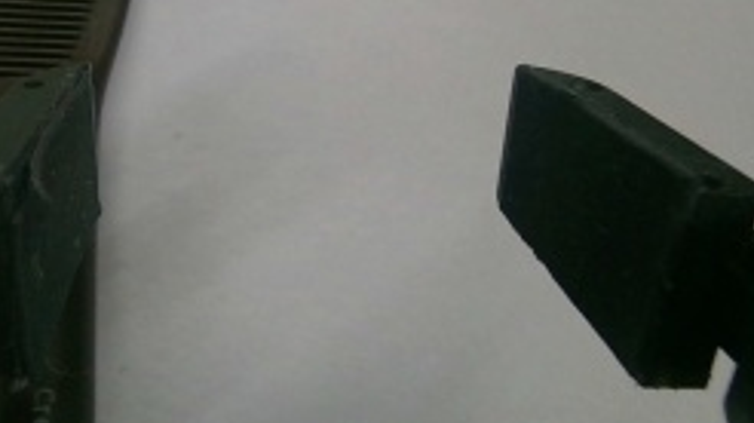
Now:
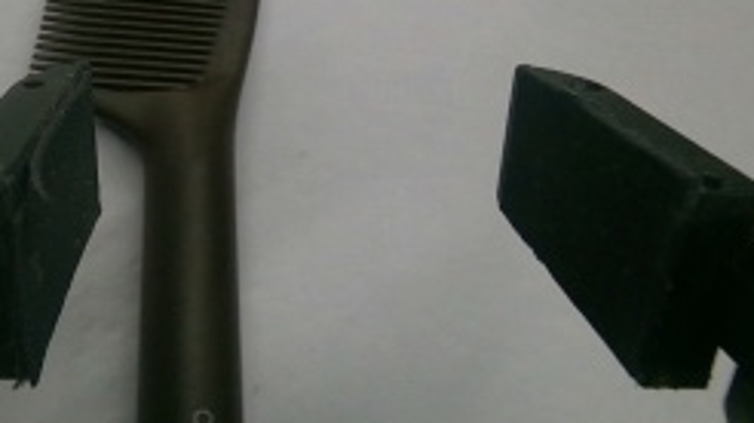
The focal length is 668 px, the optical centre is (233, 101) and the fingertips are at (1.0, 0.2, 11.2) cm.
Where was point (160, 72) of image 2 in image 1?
[24, 59]
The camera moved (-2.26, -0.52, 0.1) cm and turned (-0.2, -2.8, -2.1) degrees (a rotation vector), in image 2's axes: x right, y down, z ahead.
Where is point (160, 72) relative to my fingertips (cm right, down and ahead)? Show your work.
Match in image 1: (24, 59)
Lens distortion: small
With the camera's turn undone = (24, 59) rotated by (0.2, 2.8, 2.1) degrees = (61, 50)
Disparity in x = 61 − 160 = -99 px
Pixels from centre = 61 − 233 = -172 px
Depth = (focal length × move right − pixels from centre × move ahead) ÷ disparity = (668 × (-2.26) − (-172) × 0.1) ÷ (-99) = (-1509.68 − (-17.2)) ÷ (-99) = -1492.48 ÷ (-99) = 15.1 cm
Right of the camera = (x − centre x) × depth ÷ focal length = (160 − 233) × 15.1 ÷ 668 = -1.7 cm
Down from the camera = (y − centre y) × depth ÷ focal length = (72 − 101) × 15.1 ÷ 668 = -0.7 cm
Offset = (right, down, depth) − fingertips = (-1.7, -0.7, 15.1) − (1.0, 0.2, 11.2) = (-2.7, -0.9, 3.9) cm
Is that point where the fingertips would close? no
